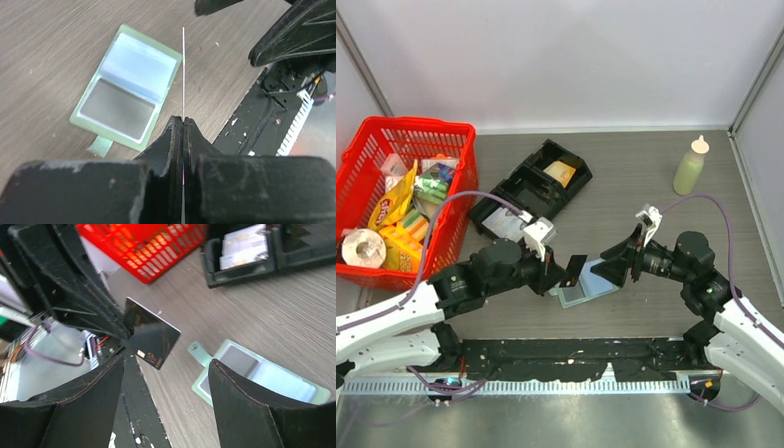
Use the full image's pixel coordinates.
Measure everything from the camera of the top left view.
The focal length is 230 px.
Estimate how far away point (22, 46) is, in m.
0.282
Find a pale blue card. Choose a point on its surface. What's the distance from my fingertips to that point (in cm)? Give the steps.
Where the fingertips would meet: pixel (182, 121), depth: about 14.9 cm
Pale blue card: pixel (143, 65), depth: about 33.6 cm
Ahead = object depth - fingertip depth = 33.6 - 14.9 = 18.7 cm
Right of the fingertips: about -6.1 cm
Down from the fingertips: about -5.8 cm
Total distance = sqrt(ahead^2 + right^2 + down^2) = sqrt(18.7^2 + (-6.1)^2 + (-5.8)^2) = 20.5 cm
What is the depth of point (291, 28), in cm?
13.1
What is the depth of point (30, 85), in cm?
27.7
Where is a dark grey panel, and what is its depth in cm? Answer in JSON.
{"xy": [117, 112], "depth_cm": 30.9}
